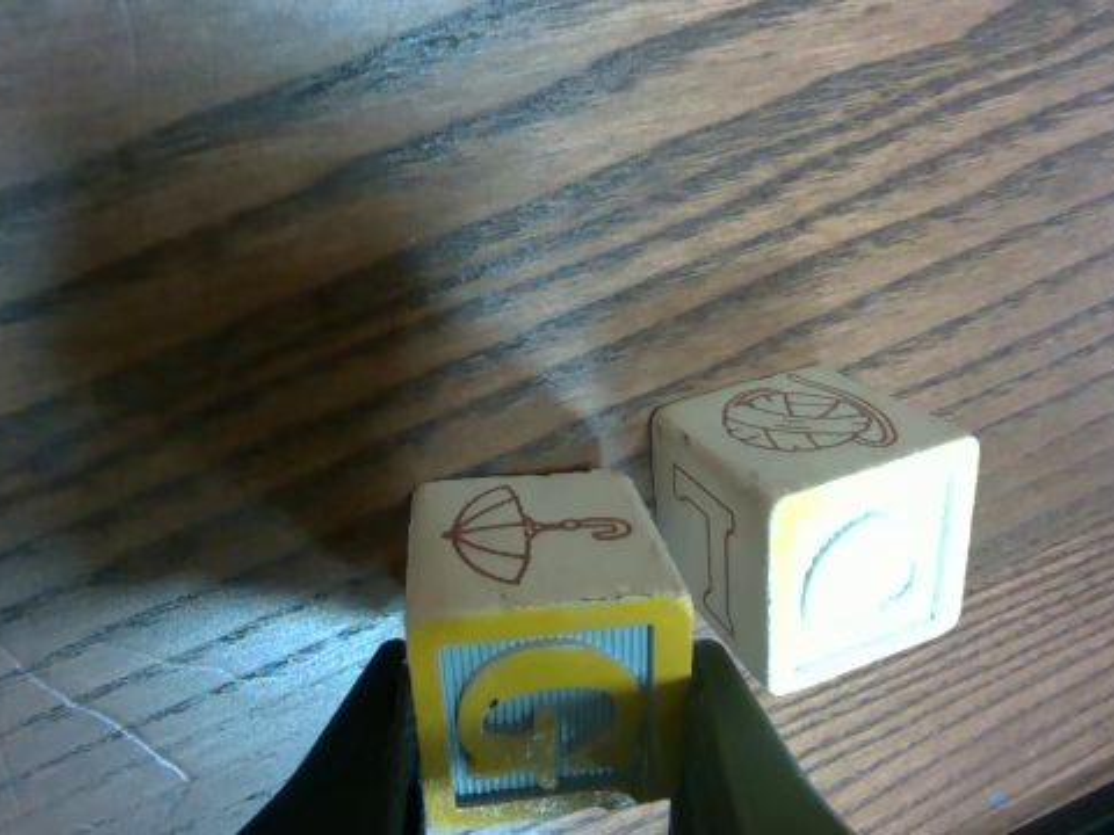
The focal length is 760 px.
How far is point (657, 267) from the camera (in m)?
0.10
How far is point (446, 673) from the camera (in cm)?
7.6
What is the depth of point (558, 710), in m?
0.08
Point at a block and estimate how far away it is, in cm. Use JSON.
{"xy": [811, 474], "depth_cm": 8.7}
